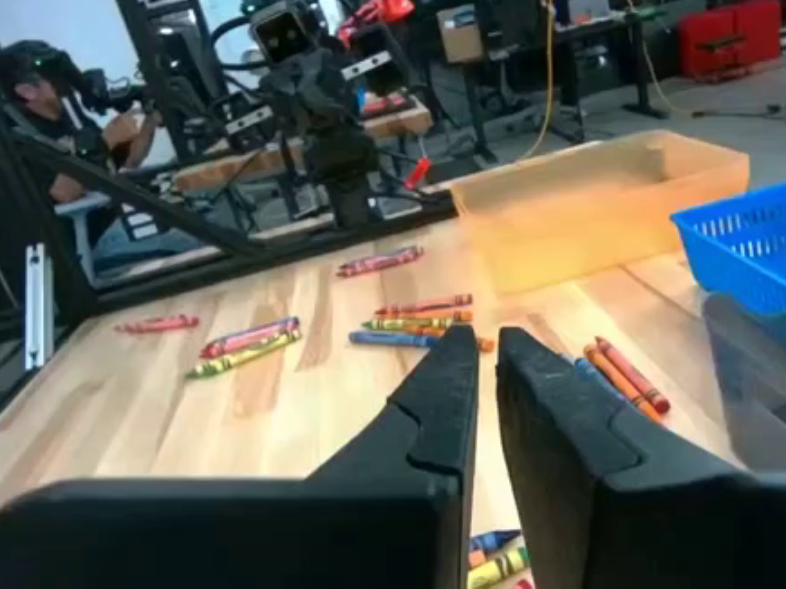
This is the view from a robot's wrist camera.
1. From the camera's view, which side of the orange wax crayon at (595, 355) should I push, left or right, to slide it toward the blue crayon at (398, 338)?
Right.
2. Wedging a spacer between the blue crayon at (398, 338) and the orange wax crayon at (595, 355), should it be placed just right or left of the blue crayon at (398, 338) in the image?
Right.
